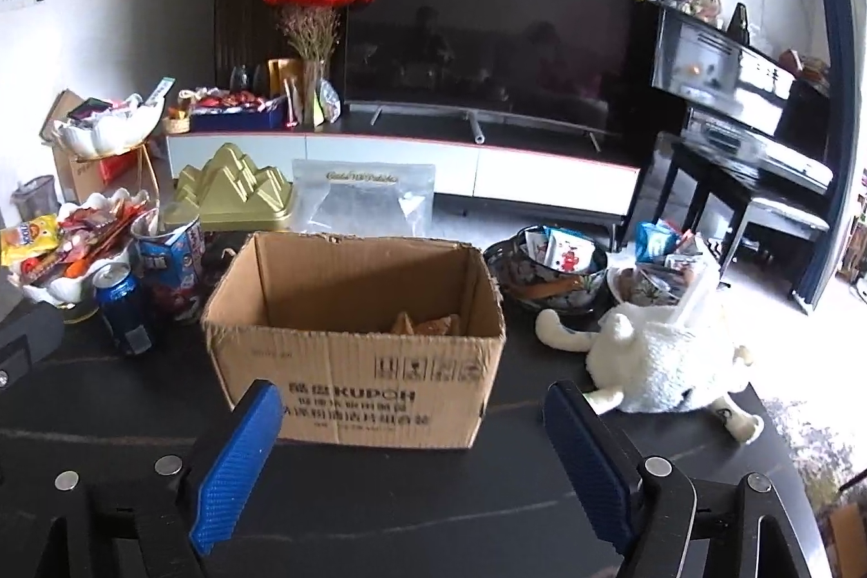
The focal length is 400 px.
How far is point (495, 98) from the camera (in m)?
1.538
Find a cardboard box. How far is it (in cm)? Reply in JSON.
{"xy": [301, 313], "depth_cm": 44.1}
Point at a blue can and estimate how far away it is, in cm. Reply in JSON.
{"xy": [118, 296], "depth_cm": 36.4}
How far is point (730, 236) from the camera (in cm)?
128.3
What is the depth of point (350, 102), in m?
1.575
